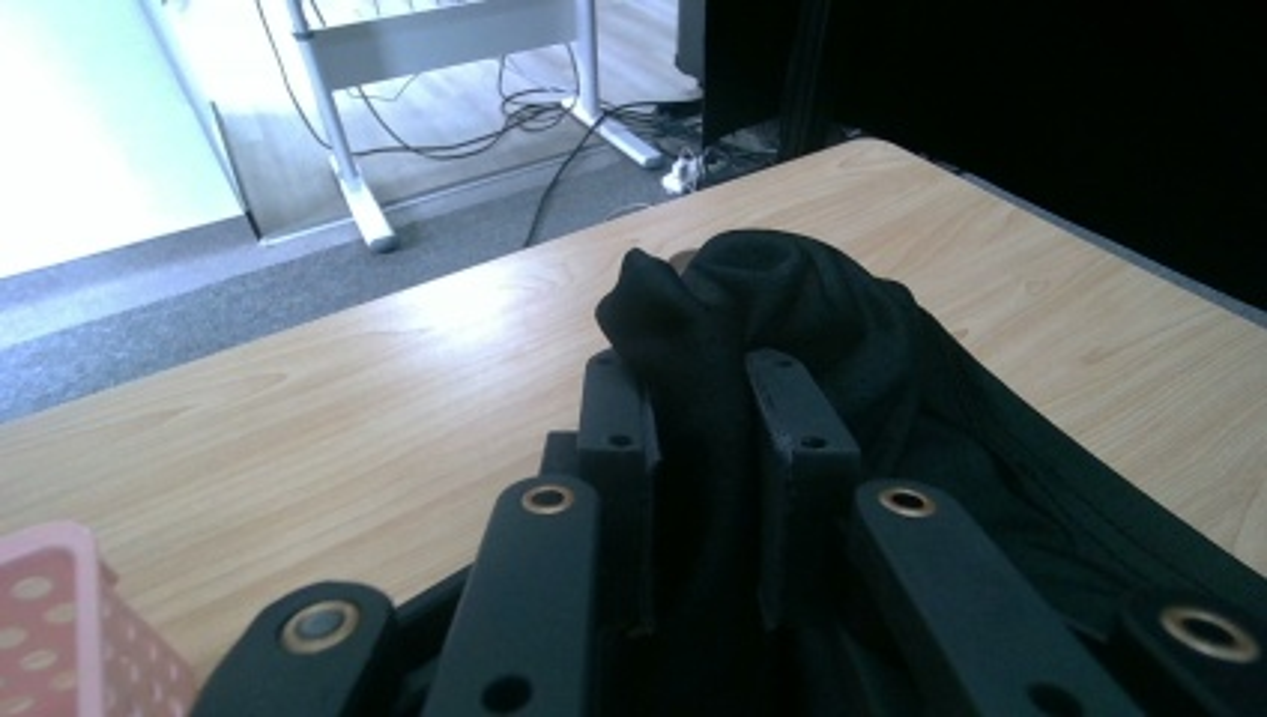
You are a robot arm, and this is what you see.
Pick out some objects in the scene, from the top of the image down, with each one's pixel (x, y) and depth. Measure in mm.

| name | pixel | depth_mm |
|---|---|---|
| white metal desk frame | [336, 58] | 1594 |
| black cable | [542, 115] | 2097 |
| black monitor | [1140, 123] | 983 |
| black cable | [479, 144] | 1962 |
| pink polka dot basket | [70, 646] | 219 |

